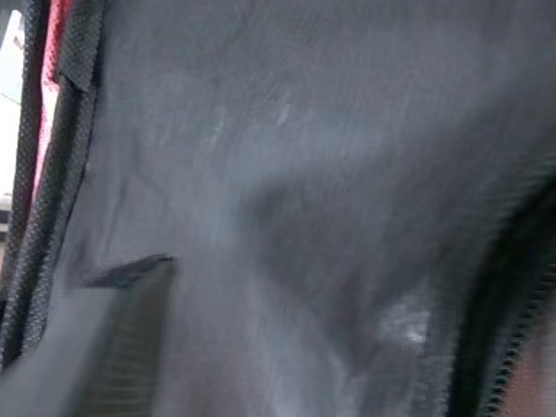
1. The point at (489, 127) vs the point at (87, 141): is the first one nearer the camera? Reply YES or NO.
YES
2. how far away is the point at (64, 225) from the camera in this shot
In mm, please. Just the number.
190
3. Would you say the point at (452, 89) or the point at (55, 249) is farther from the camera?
point at (55, 249)
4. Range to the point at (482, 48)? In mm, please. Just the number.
110
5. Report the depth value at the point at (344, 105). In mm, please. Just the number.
128
